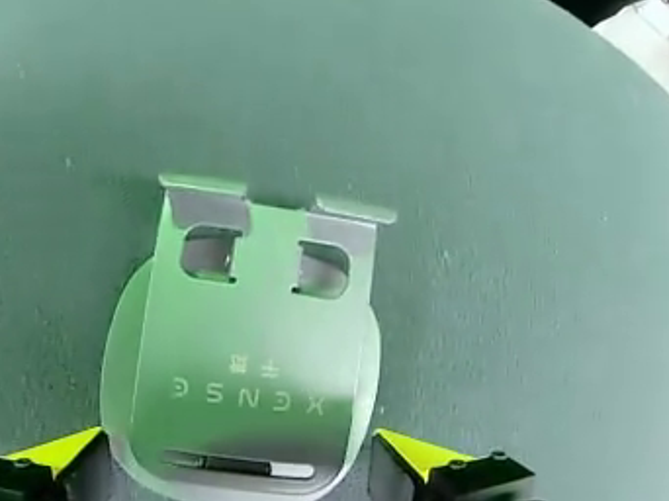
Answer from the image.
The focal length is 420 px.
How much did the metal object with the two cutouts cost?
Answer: I can't tell what it cost, because the photo doesn't show a price.
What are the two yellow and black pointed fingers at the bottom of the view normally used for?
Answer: They are gripper fingers, normally used for grasping and holding objects.
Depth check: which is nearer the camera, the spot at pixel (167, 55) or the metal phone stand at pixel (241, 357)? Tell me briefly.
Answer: The metal phone stand at pixel (241, 357) is nearer.
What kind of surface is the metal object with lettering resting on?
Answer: It is resting on a smooth green surface with a curved edge, which looks like a tabletop.
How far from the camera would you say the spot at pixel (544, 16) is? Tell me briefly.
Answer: I'd say 188 millimeters.
